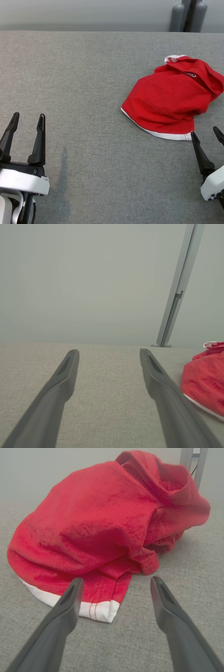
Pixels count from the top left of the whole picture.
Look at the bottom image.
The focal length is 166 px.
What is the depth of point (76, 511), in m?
0.125
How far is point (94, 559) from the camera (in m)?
0.141
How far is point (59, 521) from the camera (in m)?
0.131
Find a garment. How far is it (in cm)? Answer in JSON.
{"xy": [101, 520], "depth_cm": 11.8}
